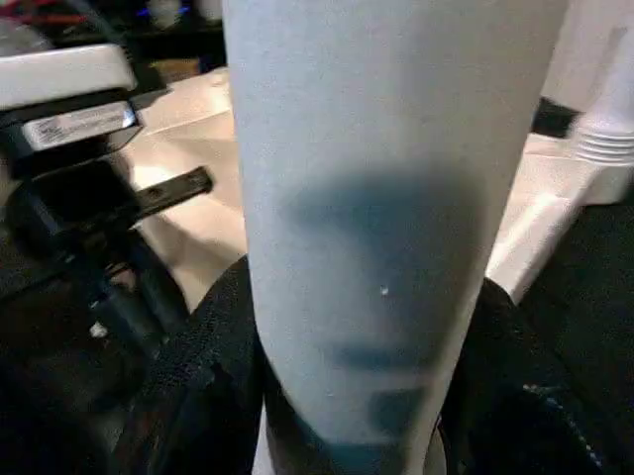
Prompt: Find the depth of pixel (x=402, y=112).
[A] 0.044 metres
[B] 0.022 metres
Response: A

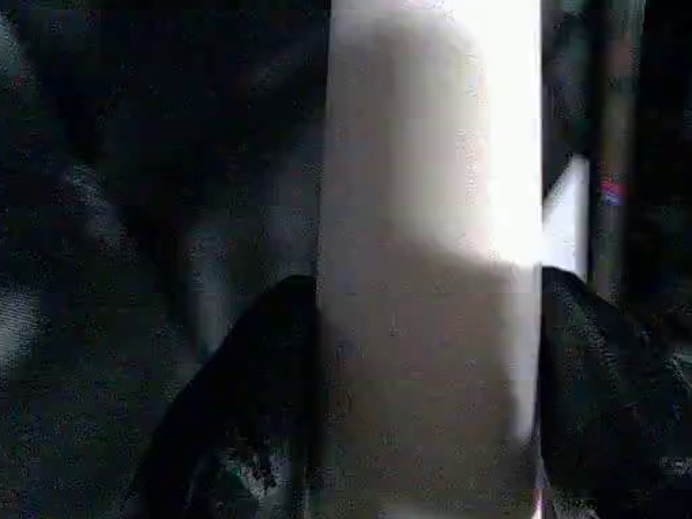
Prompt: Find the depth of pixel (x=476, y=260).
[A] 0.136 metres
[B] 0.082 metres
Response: B

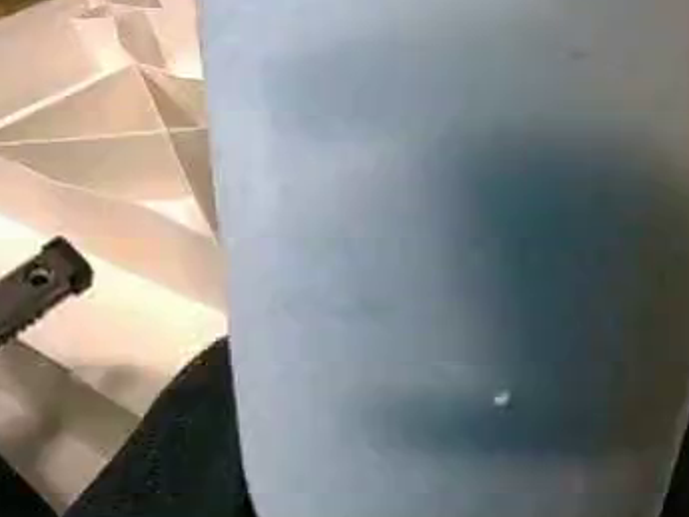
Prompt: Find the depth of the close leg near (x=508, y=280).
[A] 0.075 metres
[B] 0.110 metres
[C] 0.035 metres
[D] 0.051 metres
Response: D

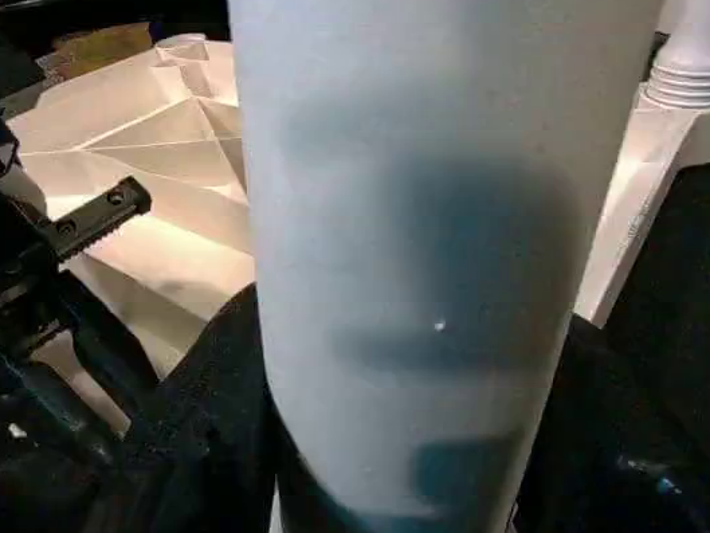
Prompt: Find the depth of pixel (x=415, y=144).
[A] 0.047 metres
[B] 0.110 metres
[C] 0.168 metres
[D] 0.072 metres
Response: A

